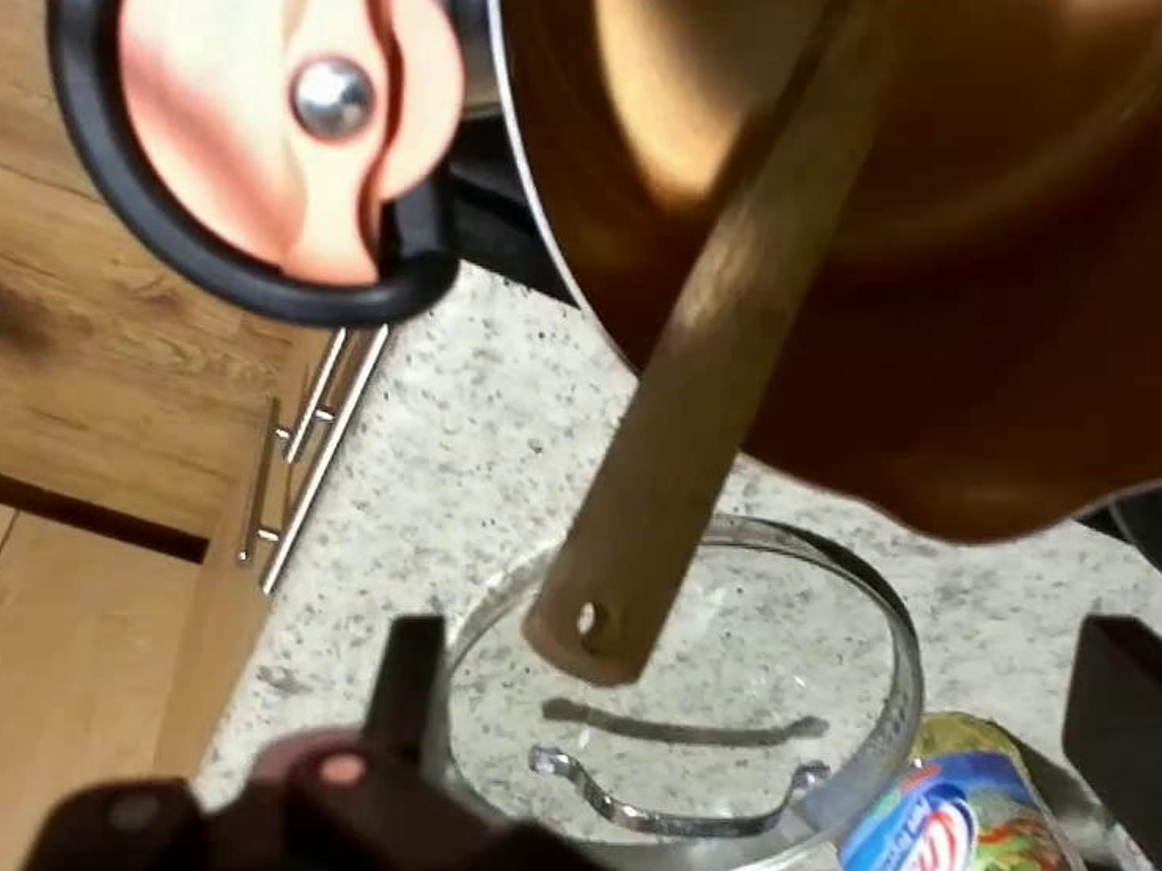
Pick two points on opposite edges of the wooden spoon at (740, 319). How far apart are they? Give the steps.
Real size ≈ 2.3 cm
Opposite edges: (679, 292), (785, 340)
Apparent size = √((785 − 679)² + (340 − 292)²) = 116 px
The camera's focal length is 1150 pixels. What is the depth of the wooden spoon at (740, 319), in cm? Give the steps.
Distance = focal length × real size ÷ apparent size = 1150 × 2.3 ÷ 116 = 22.8 cm
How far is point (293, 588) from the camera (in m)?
0.494
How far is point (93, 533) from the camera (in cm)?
137.7
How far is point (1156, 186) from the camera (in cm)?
32.9
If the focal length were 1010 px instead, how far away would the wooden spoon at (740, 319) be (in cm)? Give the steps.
Distance = focal length × real size ÷ apparent size = 1010 × 2.3 ÷ 116 = 20.0 cm
